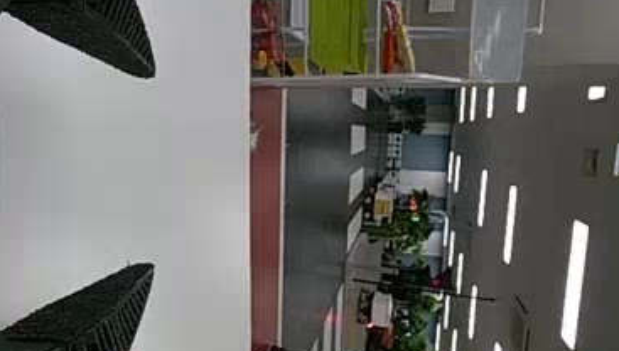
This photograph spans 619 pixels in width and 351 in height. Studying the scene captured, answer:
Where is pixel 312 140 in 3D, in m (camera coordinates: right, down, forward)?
(0.035, -0.385, 4.064)

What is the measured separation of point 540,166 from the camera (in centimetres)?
458.8

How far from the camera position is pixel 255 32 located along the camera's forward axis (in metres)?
1.461

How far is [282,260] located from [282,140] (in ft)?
3.630

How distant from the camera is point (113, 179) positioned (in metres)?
0.321

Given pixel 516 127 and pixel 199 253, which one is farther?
pixel 516 127

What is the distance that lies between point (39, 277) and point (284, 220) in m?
3.126

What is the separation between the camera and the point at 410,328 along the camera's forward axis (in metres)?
7.960

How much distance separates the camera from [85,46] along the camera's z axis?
14.8 cm

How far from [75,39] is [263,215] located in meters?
2.819

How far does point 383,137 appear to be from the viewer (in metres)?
8.347

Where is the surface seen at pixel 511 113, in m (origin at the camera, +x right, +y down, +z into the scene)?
(3.231, -0.986, 5.870)

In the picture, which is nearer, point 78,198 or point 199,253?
point 78,198

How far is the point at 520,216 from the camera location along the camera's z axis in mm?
5197

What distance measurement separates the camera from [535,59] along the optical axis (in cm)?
174.1

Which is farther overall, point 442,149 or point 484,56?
point 442,149

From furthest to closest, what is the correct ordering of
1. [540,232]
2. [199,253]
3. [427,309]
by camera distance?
1. [427,309]
2. [540,232]
3. [199,253]

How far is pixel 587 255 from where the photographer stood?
334.9cm

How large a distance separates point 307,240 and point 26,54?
393.1cm

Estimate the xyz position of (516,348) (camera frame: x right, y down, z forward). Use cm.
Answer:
(276.4, 230.7, 492.5)

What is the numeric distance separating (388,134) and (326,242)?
416.5 centimetres

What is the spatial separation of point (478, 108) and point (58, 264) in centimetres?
846.3

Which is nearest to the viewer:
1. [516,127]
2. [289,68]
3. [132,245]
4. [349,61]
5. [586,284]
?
[132,245]
